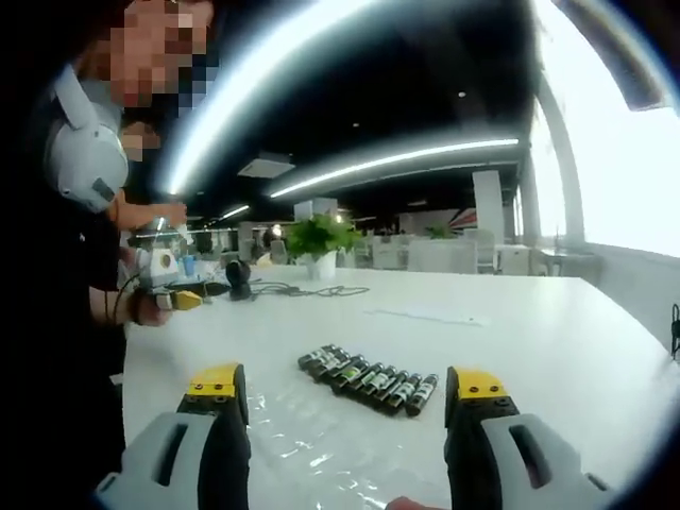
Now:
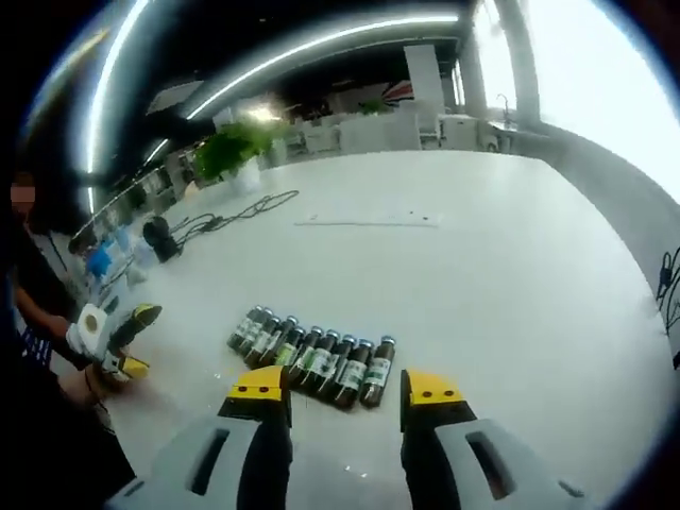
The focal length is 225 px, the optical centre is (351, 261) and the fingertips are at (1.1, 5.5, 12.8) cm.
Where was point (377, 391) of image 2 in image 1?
[421, 402]
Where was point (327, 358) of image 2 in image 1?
[385, 379]
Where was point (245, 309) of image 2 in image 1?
[317, 348]
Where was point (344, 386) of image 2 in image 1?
[396, 395]
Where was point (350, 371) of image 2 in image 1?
[402, 387]
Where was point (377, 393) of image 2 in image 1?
[421, 403]
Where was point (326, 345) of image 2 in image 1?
[386, 373]
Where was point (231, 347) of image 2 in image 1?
[298, 367]
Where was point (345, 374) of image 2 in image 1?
[398, 389]
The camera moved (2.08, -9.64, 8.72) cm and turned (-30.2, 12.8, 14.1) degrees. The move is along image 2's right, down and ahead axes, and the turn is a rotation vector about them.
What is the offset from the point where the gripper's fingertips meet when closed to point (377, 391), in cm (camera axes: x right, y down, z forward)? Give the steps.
In image 1: (421, 402)
Lens distortion: significant, but it mostly cancels in the depth
With the camera's turn undone = (421, 402) rotated by (30.2, -12.8, -14.1) degrees = (375, 255)
Disparity in y = 255 - 391 = -136 px
Pixels from centre = 255 - 261 = -6 px
Depth = (focal length * move down - pixels from centre * move ahead) / disparity = (225 * (-9.64) - (-6) * 8.72) / (-136) = (-2169 - (-52.32)) / (-136) = -2116.68 / (-136) = 15.6 cm
Right of the camera: about 2.0 cm
Down from the camera: about 10.2 cm
From the fingertips = (right, down, depth) - fingertips = (2.0, 10.2, 15.6) - (1.1, 5.5, 12.8) = (0.9, 4.7, 2.8) cm
Between the fingers? no
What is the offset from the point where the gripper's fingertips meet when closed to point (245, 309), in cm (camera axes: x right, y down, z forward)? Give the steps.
In image 1: (317, 348)
Lens distortion: small
With the camera's turn undone = (317, 348) rotated by (30.2, -12.8, -14.1) degrees = (274, 239)
Disparity in y = 239 - 309 = -70 px
Pixels from centre = 239 - 261 = -22 px
Depth = (focal length * move down - pixels from centre * move ahead) / disparity = (225 * (-9.64) - (-22) * 8.72) / (-70) = (-2169 - (-191.84)) / (-70) = -1977.16 / (-70) = 28.2 cm
Right of the camera: about -14.6 cm
Down from the camera: about 6.6 cm
From the fingertips = (right, down, depth) - fingertips = (-14.6, 6.6, 28.2) - (1.1, 5.5, 12.8) = (-15.7, 1.1, 15.4) cm
Between the fingers? no
